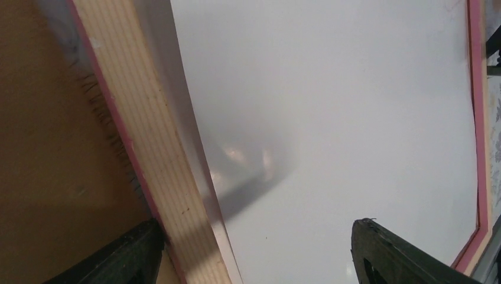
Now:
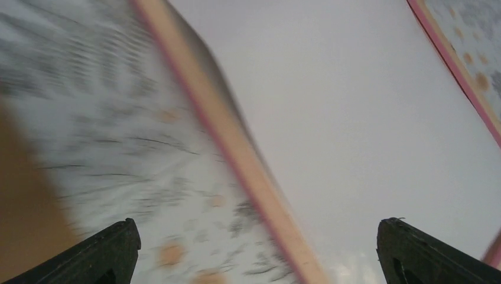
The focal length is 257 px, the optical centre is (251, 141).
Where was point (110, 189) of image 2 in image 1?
out of view
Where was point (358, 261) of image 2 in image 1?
[378, 118]
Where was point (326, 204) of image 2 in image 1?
[365, 37]
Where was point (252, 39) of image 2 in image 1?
out of view
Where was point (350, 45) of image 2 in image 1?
out of view
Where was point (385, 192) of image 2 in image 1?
[415, 57]
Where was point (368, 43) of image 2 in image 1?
out of view
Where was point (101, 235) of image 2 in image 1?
on the gripper
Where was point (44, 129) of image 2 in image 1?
out of view
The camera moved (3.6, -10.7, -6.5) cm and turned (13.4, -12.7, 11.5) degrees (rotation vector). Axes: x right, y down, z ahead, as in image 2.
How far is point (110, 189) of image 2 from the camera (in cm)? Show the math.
Match in image 1: out of view, so can't triangulate
Depth by eye ~ 17.7 cm
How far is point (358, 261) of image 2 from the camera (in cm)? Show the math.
Match in image 1: (378, 118)
Lens distortion: small
Corrected for the turn = (378, 118) rotated by (-13.4, 12.7, -11.5) degrees = (455, 144)
Disparity in y = 144 - 261 = -117 px
Pixels from centre = 144 - 141 = 3 px
Depth = (focal length * move down - pixels from centre * move ahead) / disparity = (257 * (-10.7) - 3 * (-6.5)) / (-117) = (-2749.9 - (-19.5)) / (-117) = -2730.4 / (-117) = 23.3 cm
